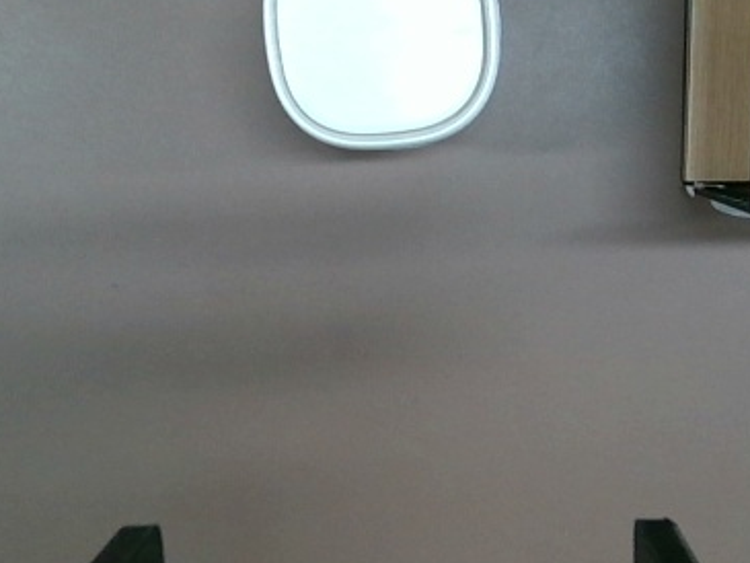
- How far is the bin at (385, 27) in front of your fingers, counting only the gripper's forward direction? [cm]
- 30.7 centimetres
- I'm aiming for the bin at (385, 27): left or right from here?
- left
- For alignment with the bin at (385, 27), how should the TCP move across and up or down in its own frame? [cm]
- 3.2 centimetres to the left, then 13.5 centimetres up
